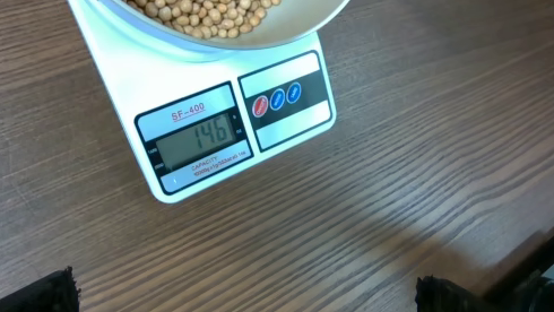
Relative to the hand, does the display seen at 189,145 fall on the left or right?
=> left
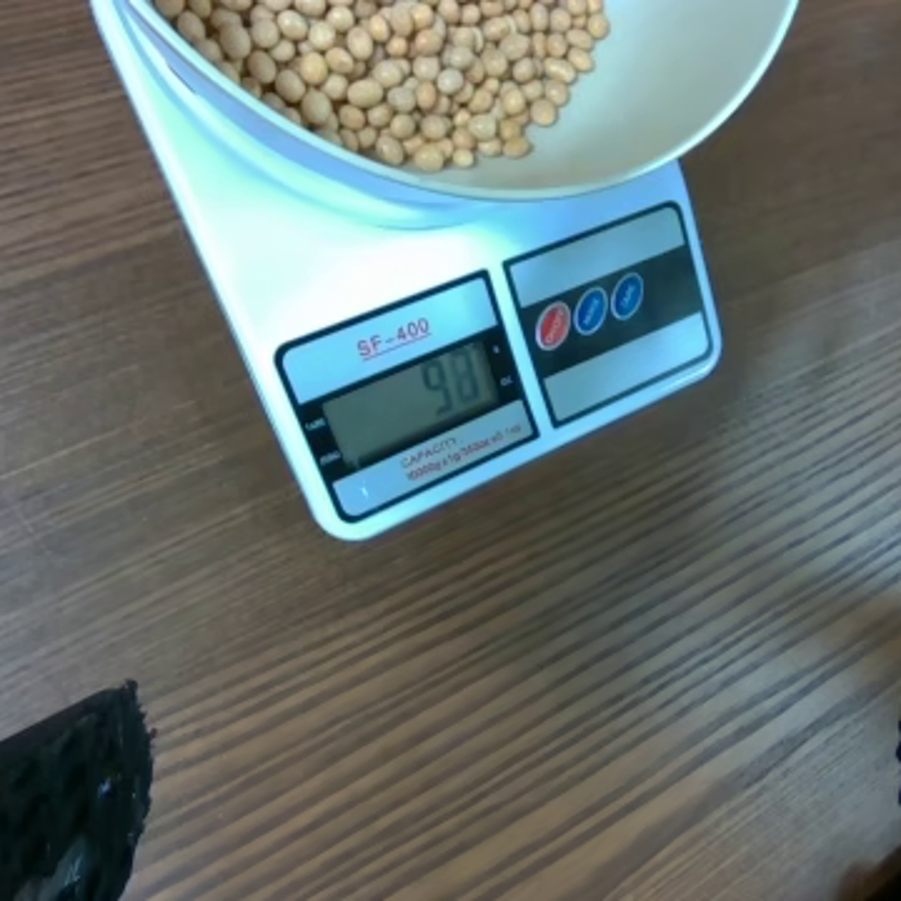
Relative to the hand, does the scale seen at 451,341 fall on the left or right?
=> left
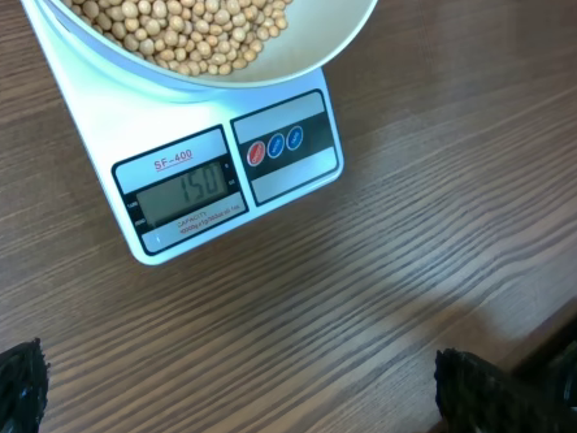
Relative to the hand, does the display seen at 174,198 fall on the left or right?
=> left
